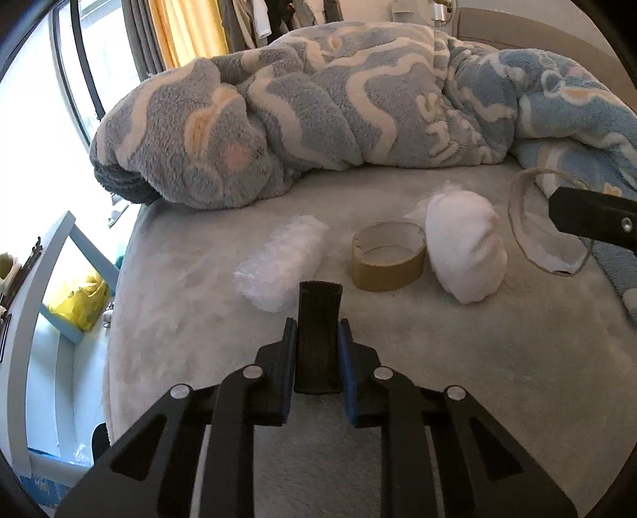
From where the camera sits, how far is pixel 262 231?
0.192 m

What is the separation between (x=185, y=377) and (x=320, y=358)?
7.7 centimetres

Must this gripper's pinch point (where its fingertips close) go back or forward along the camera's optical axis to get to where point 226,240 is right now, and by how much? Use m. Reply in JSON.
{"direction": "forward", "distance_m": 0.057}

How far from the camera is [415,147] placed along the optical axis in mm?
210

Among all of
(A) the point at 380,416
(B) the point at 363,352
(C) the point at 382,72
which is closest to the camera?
(A) the point at 380,416

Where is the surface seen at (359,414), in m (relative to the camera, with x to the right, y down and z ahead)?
(0.013, 0.045, 0.063)

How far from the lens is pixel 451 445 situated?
0.155 ft

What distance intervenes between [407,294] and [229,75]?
25.1cm

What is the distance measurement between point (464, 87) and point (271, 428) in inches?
15.77

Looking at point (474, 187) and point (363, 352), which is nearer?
point (363, 352)

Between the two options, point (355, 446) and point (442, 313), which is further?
point (442, 313)

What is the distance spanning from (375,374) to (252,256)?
0.090 meters

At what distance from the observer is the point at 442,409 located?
6.1 cm

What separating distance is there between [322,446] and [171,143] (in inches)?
8.10

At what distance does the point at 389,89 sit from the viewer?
181 millimetres

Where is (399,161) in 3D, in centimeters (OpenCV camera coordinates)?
(8.5, -10.6, 22.6)

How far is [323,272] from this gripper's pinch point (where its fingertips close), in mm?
38

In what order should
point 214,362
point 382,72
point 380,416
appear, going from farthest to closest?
point 382,72 → point 214,362 → point 380,416

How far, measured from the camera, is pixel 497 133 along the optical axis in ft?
0.718

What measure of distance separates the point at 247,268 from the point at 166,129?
0.126 metres

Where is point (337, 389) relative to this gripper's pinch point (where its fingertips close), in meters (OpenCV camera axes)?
(0.009, 0.018, -0.036)

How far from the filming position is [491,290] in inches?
4.49

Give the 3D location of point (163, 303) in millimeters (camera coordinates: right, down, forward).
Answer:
(-110, 28, 149)

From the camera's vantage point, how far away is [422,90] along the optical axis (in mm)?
187

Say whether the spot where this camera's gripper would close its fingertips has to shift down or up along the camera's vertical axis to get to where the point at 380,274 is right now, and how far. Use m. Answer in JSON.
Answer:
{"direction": "up", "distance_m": 0.029}

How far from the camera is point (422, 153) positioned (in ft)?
0.712

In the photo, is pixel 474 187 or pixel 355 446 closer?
pixel 355 446
